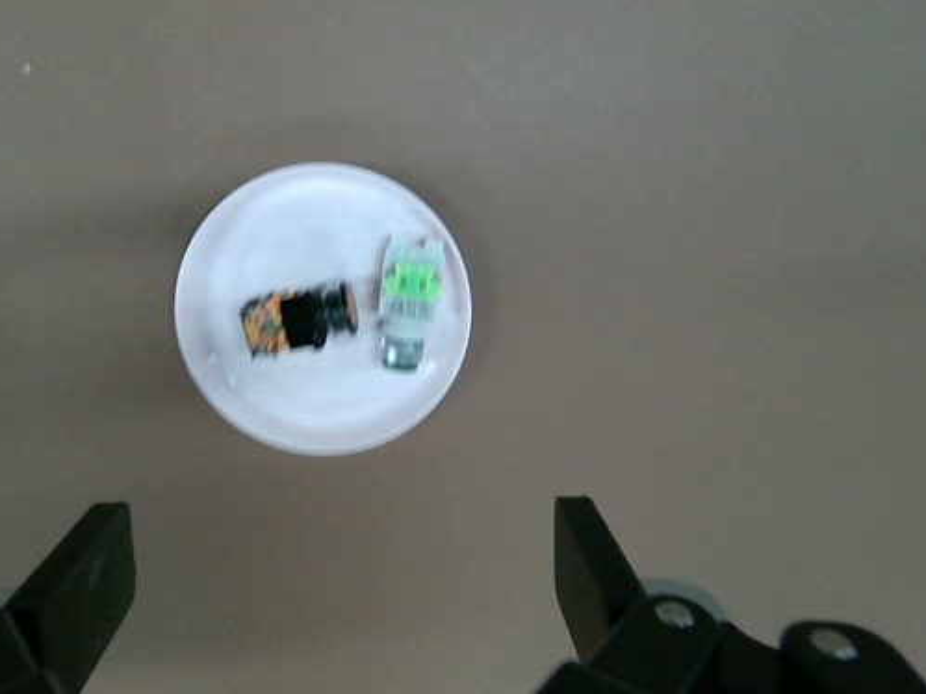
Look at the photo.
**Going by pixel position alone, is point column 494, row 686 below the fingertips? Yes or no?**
Yes.

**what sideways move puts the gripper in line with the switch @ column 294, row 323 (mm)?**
44mm to the left, more or less.

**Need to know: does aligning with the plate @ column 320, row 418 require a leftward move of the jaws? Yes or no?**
Yes.

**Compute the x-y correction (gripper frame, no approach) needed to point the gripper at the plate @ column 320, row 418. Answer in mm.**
Move the gripper 32mm to the left and 85mm down.

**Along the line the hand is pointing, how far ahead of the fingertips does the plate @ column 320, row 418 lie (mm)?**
299mm or so.

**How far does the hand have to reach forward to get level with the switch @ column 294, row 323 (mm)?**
Close to 270mm.

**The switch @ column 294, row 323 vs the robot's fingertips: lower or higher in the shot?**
The switch @ column 294, row 323 is higher in the shot.

